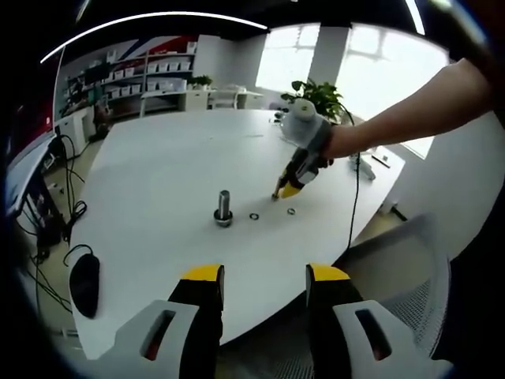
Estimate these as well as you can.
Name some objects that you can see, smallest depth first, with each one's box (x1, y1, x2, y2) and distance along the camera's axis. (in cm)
1. white desk: [72, 110, 404, 358]; 32.7 cm
2. green potted plant: [281, 78, 349, 123]; 87.5 cm
3. white desk: [140, 89, 263, 118]; 244.6 cm
4. green potted plant: [188, 75, 213, 90]; 265.3 cm
5. white chair: [209, 90, 238, 109]; 281.0 cm

